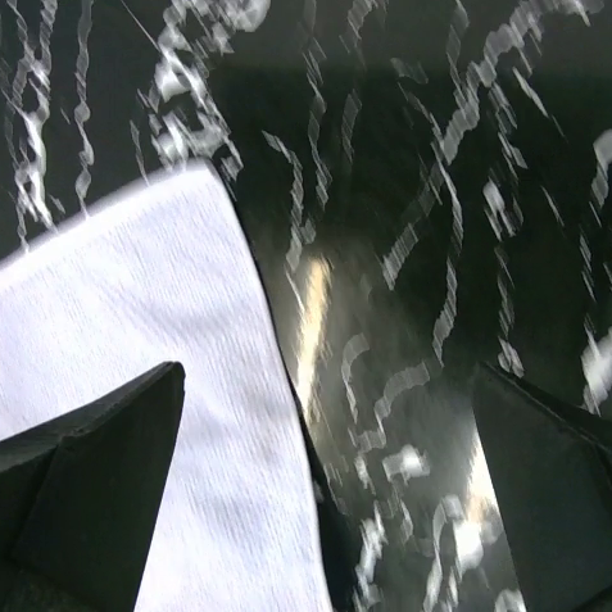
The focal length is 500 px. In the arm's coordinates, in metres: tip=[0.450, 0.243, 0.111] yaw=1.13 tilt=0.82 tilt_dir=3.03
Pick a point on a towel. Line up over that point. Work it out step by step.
Towel: at (145, 281)
Spot straight below the gripper: (395, 329)
Gap right in the picture ≈ -0.142 m
Gap up in the picture ≈ 0.022 m
Picture right, in the arm's axes = (cos(yaw), sin(yaw)) = (cos(1.13), sin(1.13)) = (0.427, 0.904)
Picture up, in the arm's axes = (-sin(yaw), cos(yaw)) = (-0.904, 0.427)
Move = gap right × picture right + gap up × picture up = -0.142 × (0.427, 0.904) + 0.022 × (-0.904, 0.427) = (-0.081, -0.119) m
Target = tip + move = (0.450, 0.243) + (-0.081, -0.119) = (0.369, 0.124) m
Length of the move = √((-0.081)² + (-0.119)²) = 0.144 m
Lined up before moving (within 0.02 m)? 0.144 ≥ 0.02, so no
